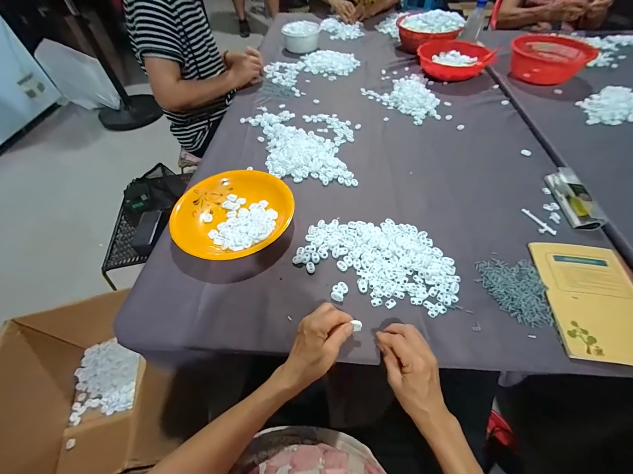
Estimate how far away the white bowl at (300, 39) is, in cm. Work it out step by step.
Edges: (281, 31), (319, 31)
True size ~ 16.9 cm
Apparent size = 319 - 281 = 38 px
Focal length ~ 270 px
Distance = focal length * true size / apparent size = 270 * 16.9 / 38 = 120.1 cm
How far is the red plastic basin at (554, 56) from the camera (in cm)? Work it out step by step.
Edges: (511, 48), (598, 53)
True size ~ 30.7 cm
Apparent size = sqrt((598 - 511)**2 + (53 - 48)**2) = 87 px
Distance = focal length * true size / apparent size = 270 * 30.7 / 87 = 95.3 cm
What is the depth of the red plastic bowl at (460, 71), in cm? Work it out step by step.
Edges: (416, 52), (495, 52)
True size ~ 29.3 cm
Apparent size = 495 - 416 = 79 px
Distance = focal length * true size / apparent size = 270 * 29.3 / 79 = 100.1 cm
